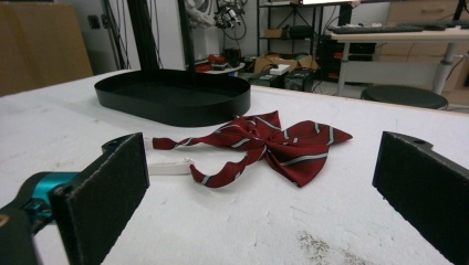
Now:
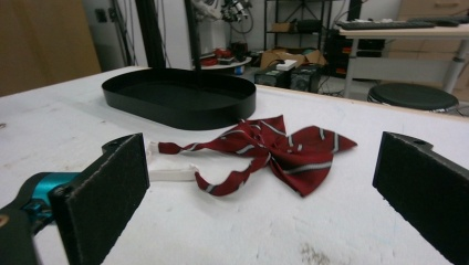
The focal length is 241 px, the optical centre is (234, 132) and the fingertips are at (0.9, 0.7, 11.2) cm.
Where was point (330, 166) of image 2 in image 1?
[326, 157]
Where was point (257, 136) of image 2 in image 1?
[252, 130]
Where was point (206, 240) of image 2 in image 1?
[202, 230]
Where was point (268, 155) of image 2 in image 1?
[263, 147]
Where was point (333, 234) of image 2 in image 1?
[331, 221]
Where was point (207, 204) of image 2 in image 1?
[203, 196]
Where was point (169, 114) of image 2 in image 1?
[164, 112]
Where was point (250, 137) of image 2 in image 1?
[245, 131]
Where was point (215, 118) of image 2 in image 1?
[210, 115]
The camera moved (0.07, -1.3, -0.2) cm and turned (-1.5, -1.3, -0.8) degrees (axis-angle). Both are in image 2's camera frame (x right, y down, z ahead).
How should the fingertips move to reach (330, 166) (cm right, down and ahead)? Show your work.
In image 1: (326, 157)
Lens distortion: small
With the camera's turn undone = (326, 157) rotated by (1.5, 1.3, 0.8) degrees = (332, 152)
Disparity in y = 152 - 166 = -14 px
Pixels from centre = 152 - 132 = 20 px
Depth = (focal length · move down - pixels from centre · move ahead) / disparity = (241 · (-1.3) - 20 · (-0.2)) / (-14) = (-313.3 - (-4)) / (-14) = -309.3 / (-14) = 22.1 cm
Right of the camera = (x - centre x) · depth / focal length = (330 - 234) · 22.1 / 241 = 8.8 cm
Down from the camera = (y - centre y) · depth / focal length = (166 - 132) · 22.1 / 241 = 3.1 cm
From the fingertips = (right, down, depth) - fingertips = (8.8, 3.1, 22.1) - (0.9, 0.7, 11.2) = (7.9, 2.4, 10.9) cm
Between the fingers? no
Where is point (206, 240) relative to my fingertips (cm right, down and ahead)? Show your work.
In image 1: (202, 230)
Lens distortion: small
With the camera's turn undone = (202, 230) rotated by (1.5, 1.3, 0.8) degrees = (207, 222)
Disparity in y = 222 - 240 = -18 px
Pixels from centre = 222 - 132 = 90 px
Depth = (focal length · move down - pixels from centre · move ahead) / disparity = (241 · (-1.3) - 90 · (-0.2)) / (-18) = (-313.3 - (-18)) / (-18) = -295.3 / (-18) = 16.4 cm
Right of the camera = (x - centre x) · depth / focal length = (206 - 234) · 16.4 / 241 = -1.9 cm
Down from the camera = (y - centre y) · depth / focal length = (240 - 132) · 16.4 / 241 = 7.3 cm
From the fingertips = (right, down, depth) - fingertips = (-1.9, 7.3, 16.4) - (0.9, 0.7, 11.2) = (-2.8, 6.6, 5.2) cm
Between the fingers? no
